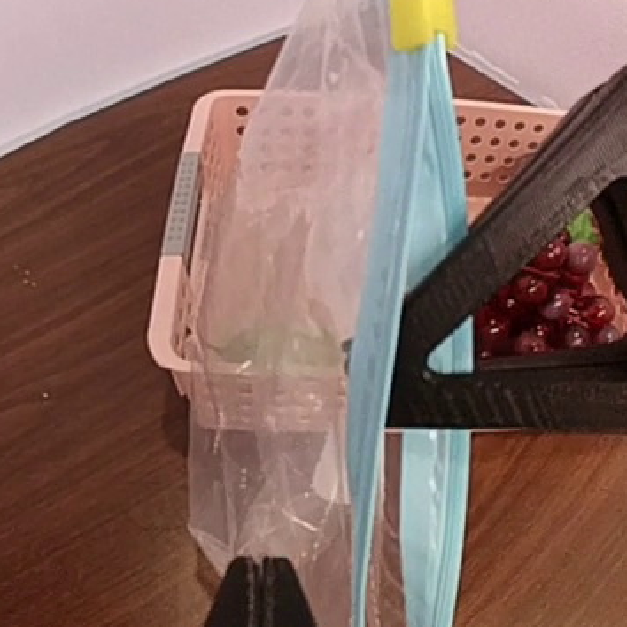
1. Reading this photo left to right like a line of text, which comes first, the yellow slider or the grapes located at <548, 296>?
The yellow slider
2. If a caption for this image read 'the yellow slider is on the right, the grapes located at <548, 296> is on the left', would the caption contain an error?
Yes
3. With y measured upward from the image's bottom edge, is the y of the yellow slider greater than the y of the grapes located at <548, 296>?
Yes
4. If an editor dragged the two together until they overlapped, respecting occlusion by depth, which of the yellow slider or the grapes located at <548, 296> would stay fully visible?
The yellow slider
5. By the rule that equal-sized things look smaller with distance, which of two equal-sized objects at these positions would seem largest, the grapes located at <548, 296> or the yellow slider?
The yellow slider
